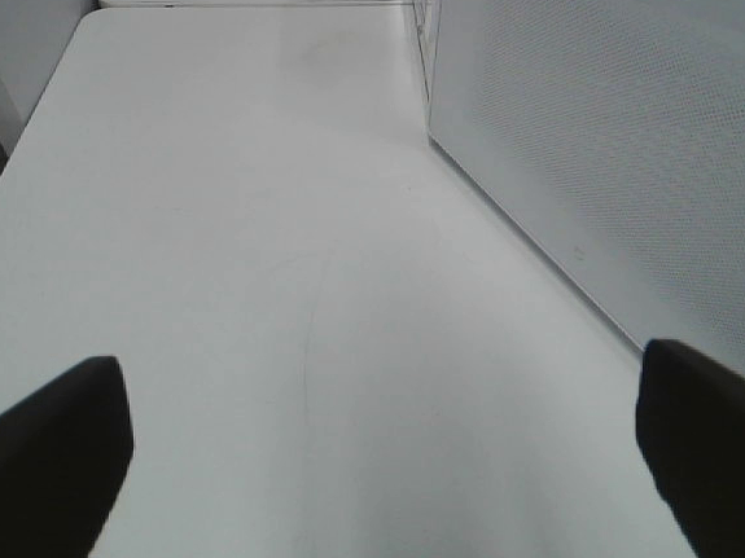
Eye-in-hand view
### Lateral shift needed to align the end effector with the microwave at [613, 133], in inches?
right 5.3 in

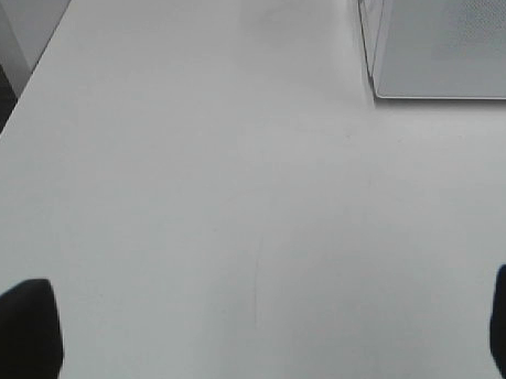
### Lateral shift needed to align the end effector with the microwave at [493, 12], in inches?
right 7.5 in

